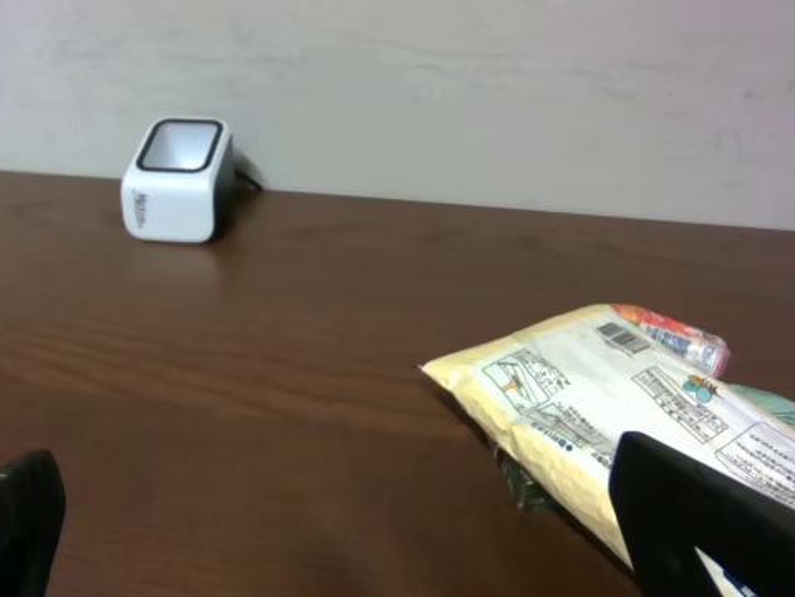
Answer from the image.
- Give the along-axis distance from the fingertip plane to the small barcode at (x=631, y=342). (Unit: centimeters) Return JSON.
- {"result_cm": 18.9}
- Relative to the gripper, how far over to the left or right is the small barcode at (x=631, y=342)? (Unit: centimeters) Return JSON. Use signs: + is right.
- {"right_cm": 16.8}
